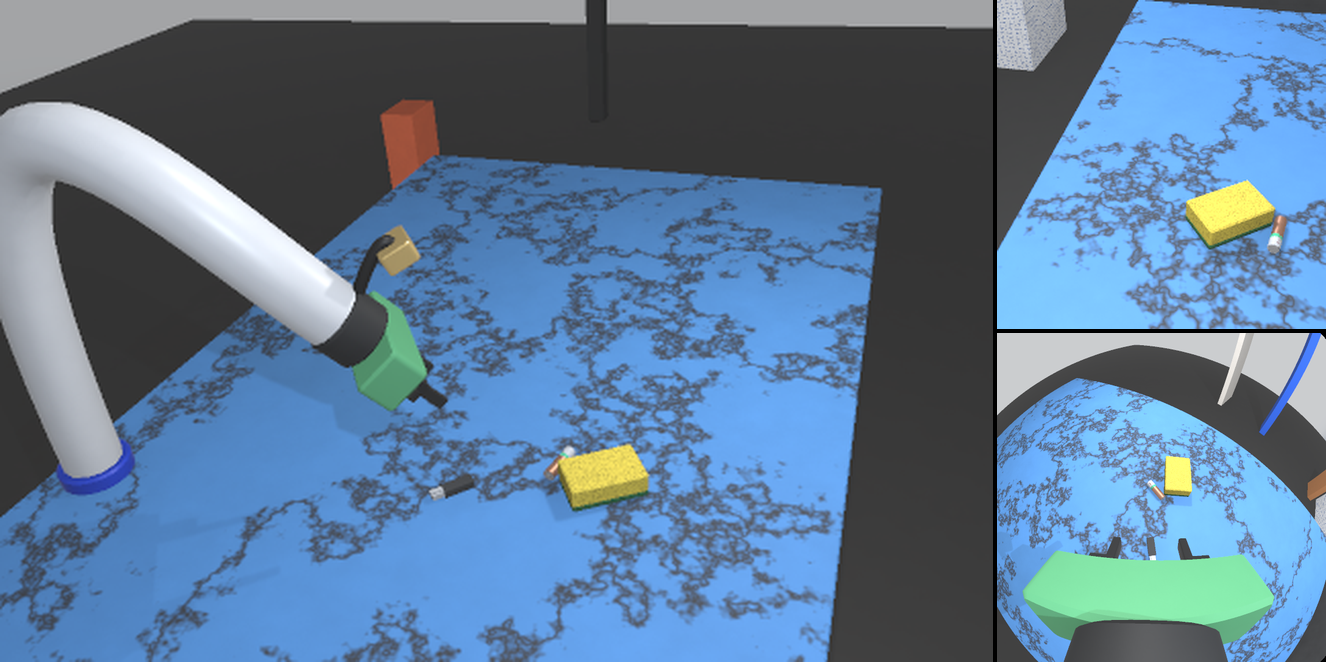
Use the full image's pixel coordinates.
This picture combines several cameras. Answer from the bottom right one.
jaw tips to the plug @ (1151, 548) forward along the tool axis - 10.9 centimeters
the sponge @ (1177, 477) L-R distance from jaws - 5.9 centimeters right
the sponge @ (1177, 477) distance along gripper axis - 18.9 centimeters
